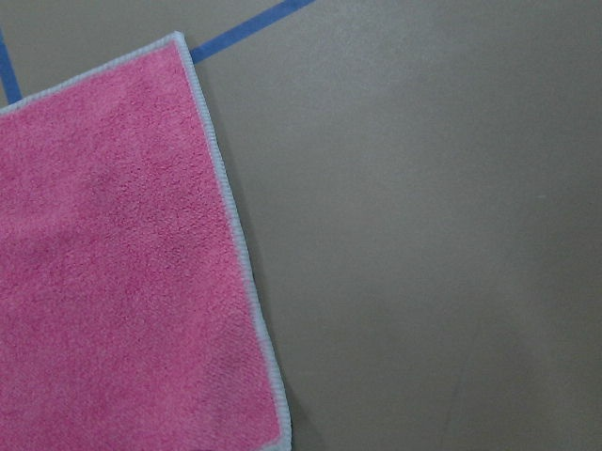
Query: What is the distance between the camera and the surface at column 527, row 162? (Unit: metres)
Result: about 0.216 m
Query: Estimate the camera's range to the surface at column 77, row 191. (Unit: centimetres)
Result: about 25.3 cm
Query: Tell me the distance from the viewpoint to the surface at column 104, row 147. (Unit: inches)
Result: about 10.1 in
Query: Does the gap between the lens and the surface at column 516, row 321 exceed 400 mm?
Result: no
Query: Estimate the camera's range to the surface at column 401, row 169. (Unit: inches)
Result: about 8.9 in
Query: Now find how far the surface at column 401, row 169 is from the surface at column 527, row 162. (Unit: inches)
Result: about 2.4 in
